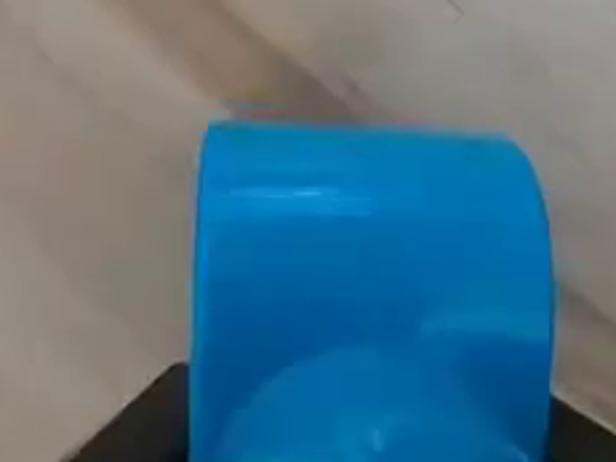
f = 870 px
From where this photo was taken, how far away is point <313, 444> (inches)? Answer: It's roughly 2.6in from the lens.
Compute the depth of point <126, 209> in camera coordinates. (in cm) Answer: Point <126, 209> sits about 11.1cm away.
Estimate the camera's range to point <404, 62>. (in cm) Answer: 11.1cm.
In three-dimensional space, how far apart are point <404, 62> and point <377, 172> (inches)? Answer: 1.3in or so.
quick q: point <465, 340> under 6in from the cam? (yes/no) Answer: yes
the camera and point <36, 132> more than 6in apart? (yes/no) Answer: no
